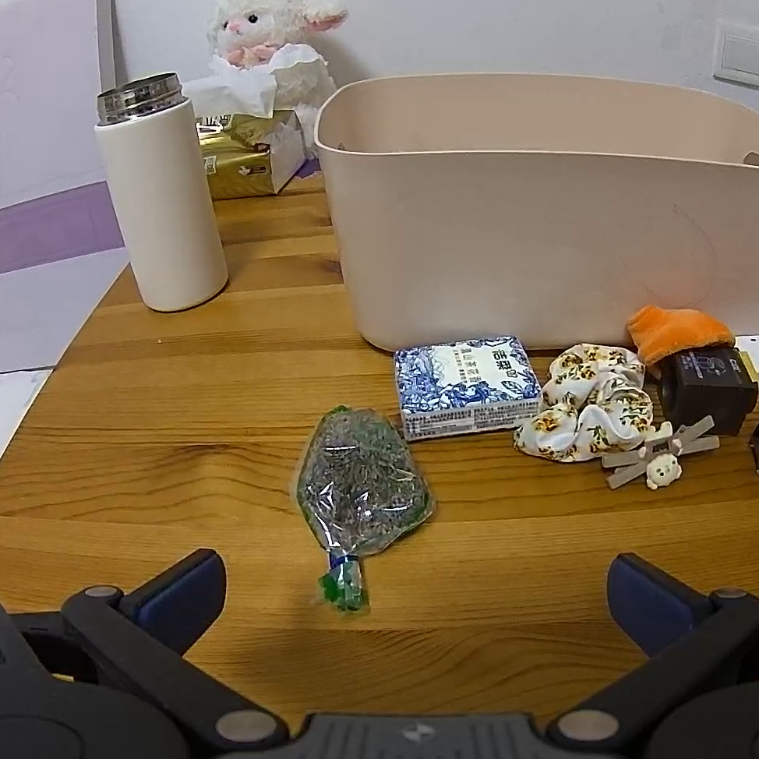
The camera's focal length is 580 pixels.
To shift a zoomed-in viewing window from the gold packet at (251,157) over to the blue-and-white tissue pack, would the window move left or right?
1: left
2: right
2
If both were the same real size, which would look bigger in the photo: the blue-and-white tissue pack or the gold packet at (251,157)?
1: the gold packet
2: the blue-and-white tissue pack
2
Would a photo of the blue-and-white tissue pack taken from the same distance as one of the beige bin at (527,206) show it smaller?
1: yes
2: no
1
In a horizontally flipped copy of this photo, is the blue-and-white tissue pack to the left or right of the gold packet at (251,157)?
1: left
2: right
1
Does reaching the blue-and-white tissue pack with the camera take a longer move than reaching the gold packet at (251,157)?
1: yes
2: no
2
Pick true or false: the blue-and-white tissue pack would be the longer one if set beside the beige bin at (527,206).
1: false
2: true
1
